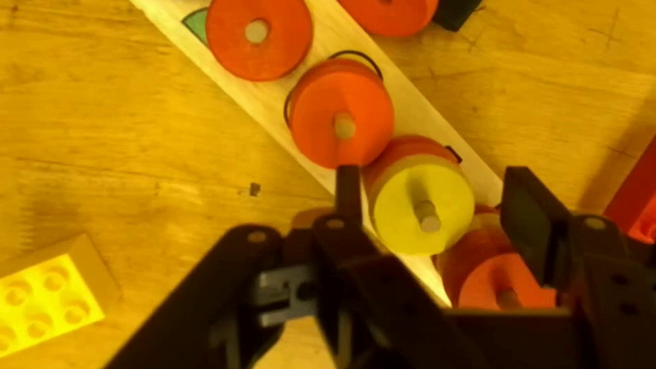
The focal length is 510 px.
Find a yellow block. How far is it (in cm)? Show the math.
Pixel: (49, 292)
Opposite edges: (4, 263), (36, 344)
Size in pixels = sqrt((36 - 4)**2 + (344 - 263)**2) = 87 px
True size ~ 3.5 cm
Distance from the camera = focal length * true size / size in pixels = 510 * 3.5 / 87 = 20.5 cm
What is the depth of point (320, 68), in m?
0.18
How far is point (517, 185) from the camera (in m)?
0.16
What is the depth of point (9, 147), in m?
0.20
